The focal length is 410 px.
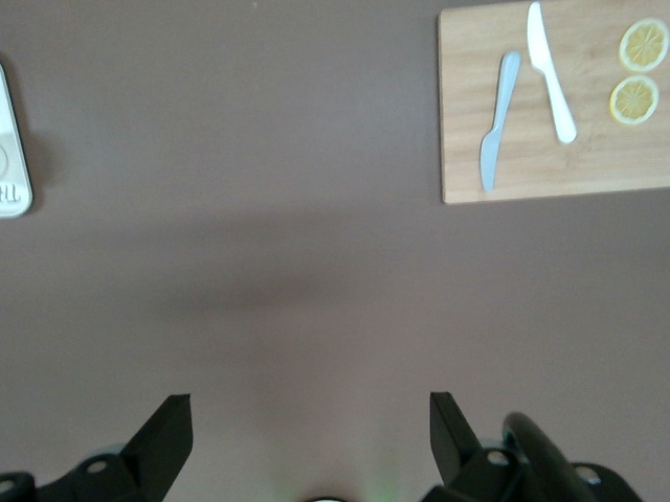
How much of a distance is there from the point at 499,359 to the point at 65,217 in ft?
2.19

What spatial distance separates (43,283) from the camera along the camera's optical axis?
1.954ft

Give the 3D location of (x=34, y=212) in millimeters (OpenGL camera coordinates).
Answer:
(-432, 57, -571)

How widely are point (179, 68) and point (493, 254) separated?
0.49 metres

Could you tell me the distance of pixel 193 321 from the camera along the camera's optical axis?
0.60 meters

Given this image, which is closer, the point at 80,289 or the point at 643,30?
the point at 643,30

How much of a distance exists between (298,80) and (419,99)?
158 millimetres

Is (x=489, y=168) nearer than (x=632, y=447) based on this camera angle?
Yes

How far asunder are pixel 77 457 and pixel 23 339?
0.22 meters

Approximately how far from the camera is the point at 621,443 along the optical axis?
637mm

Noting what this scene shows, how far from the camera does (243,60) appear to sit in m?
0.52

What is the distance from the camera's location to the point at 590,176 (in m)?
0.54

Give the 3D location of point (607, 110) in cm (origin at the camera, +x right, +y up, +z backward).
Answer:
(34.8, 18.4, -51.6)

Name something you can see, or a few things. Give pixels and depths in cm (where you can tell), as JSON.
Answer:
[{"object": "board", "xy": [555, 167], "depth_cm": 53.3}, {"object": "tray", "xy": [10, 158]}]

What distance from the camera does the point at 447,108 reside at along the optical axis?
0.52 m

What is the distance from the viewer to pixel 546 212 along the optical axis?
0.56 m

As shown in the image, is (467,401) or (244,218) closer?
(244,218)

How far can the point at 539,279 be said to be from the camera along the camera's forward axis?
57.8cm
